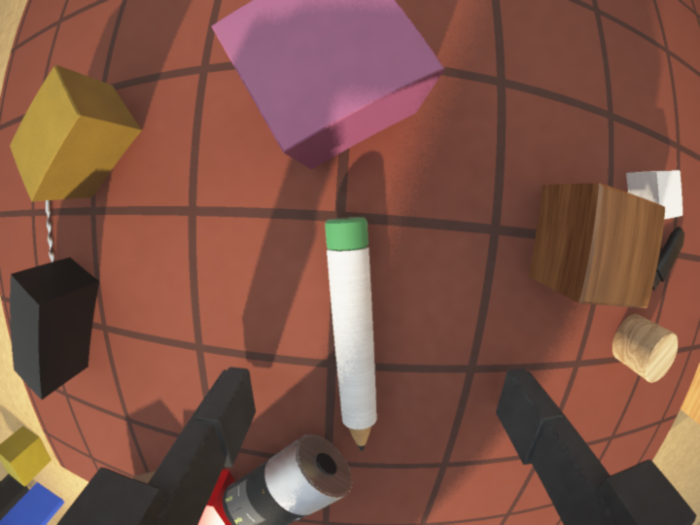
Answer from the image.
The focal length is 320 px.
Q: What's the camera's distance to the marker, in centimetres? Number only.
A: 10.8
Q: How far do I shift left or right to line up with the block at column 329, row 70, in centimetres? Number only. Count right as positive.
A: -1.6
Q: Relative move from jaws to the block at column 52, row 323, in centimetres? Number only. Count right and up and forward as positive.
A: -14.1, +3.1, -1.9
Q: How far must the end effector travel sideways and vertically to aim directly at the plug, in centimetres? Number only. Positive means right and up.
A: +15.0, +5.8
Q: Shift the hand to face the block at column 658, row 190: how much over and up or down, in centimetres? Number only. Use signs: + is right and up.
A: +11.7, +8.8
Q: Align with the cylinder: left or right?
A: right
Q: Say how far the tool tip is from the cube at column 597, row 244. I need it in centimetres. Number only.
A: 9.5
Q: Estimate the left/right move needed to align the gripper with the battery. I need it in centimetres. Number only. Use signs: + is right.
A: -3.5
